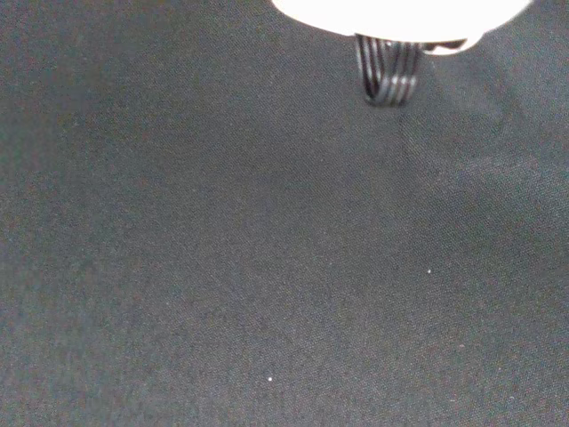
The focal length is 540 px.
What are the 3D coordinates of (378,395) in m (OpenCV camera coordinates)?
(0.033, 0.065, 0.195)

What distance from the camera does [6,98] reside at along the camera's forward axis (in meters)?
0.22

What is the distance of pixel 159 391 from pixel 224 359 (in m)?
0.03

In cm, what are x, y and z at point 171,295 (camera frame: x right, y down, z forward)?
(-4.4, 3.1, 20.6)

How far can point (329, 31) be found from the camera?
20.4cm

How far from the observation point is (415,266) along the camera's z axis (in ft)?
0.64

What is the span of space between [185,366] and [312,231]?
70mm

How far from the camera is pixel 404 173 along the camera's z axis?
198mm

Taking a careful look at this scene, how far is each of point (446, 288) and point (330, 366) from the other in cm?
5.1

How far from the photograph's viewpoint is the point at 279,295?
7.93 inches

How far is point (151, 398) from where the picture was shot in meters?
0.20

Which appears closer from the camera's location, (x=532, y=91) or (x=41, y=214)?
(x=532, y=91)

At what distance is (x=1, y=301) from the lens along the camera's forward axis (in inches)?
8.43

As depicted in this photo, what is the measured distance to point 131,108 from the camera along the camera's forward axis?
8.33 inches

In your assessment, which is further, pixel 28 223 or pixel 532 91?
pixel 28 223

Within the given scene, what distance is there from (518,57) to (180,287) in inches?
5.87

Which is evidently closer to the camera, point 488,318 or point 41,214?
point 488,318

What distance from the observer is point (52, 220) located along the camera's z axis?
0.21 meters

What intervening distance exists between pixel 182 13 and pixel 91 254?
0.327ft

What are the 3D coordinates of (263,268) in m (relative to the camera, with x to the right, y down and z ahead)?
(-0.009, 0.020, 0.203)

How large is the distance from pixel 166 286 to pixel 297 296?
0.05 metres
